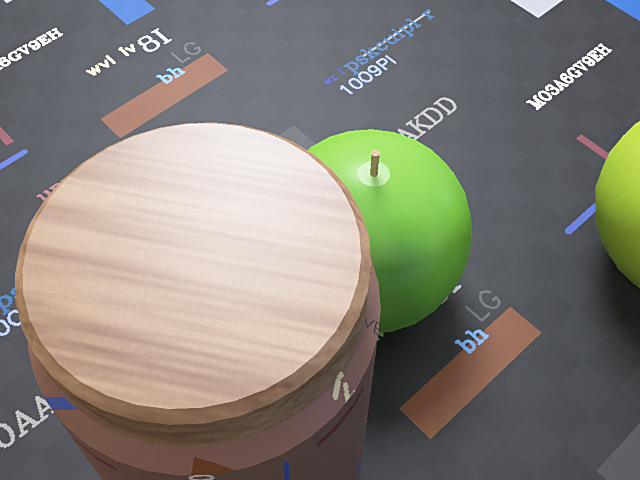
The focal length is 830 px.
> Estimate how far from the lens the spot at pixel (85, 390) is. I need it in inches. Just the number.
5.6
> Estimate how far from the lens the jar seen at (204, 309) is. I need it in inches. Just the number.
5.9
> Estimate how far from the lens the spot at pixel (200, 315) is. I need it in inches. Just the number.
5.8
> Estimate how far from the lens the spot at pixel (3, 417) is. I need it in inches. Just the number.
11.2
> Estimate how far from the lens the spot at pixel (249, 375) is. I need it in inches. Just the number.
5.6
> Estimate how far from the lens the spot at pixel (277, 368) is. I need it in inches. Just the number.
5.6
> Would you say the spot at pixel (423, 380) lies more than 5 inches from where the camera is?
yes
